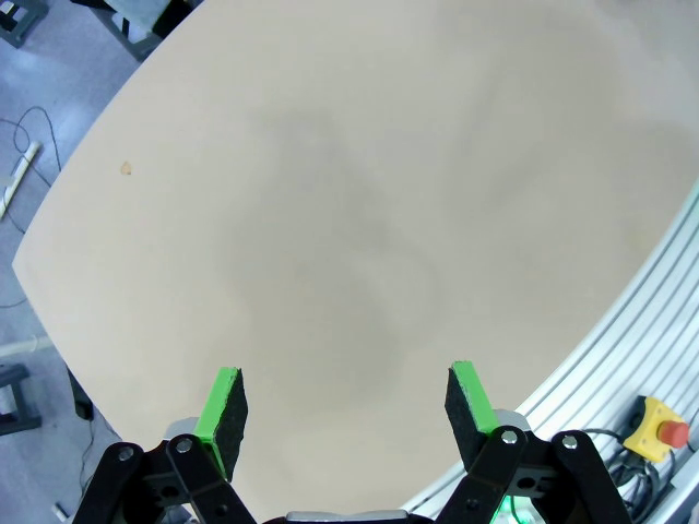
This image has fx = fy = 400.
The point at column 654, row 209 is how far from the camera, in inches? 13.2 in.
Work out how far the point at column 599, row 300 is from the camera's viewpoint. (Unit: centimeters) 34.5 cm.
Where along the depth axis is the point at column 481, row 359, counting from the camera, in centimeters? 36.2 cm.
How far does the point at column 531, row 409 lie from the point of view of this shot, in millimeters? 481 mm.
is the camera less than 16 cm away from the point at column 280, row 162 No.
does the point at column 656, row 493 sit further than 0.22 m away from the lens Yes.
